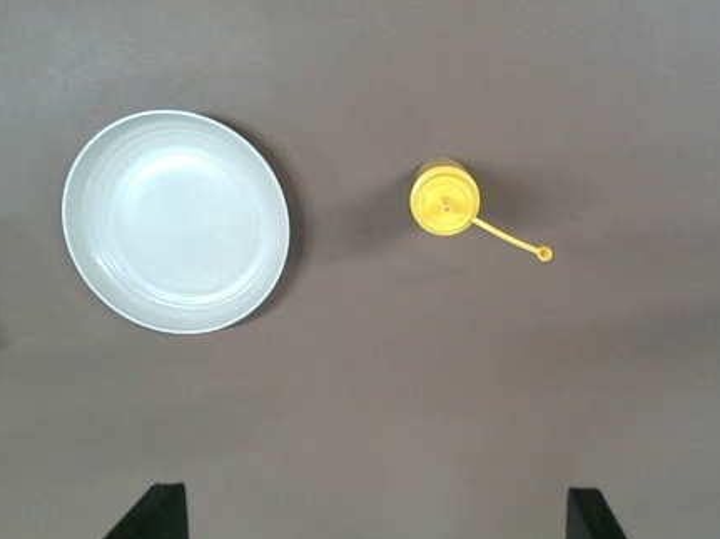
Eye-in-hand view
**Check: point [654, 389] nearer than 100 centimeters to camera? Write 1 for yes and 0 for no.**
1

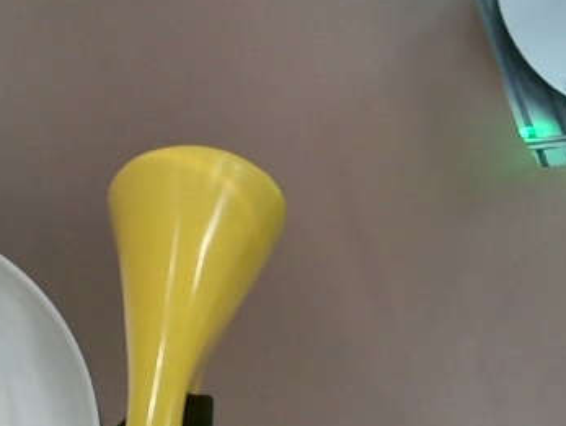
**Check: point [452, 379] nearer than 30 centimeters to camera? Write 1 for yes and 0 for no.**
0

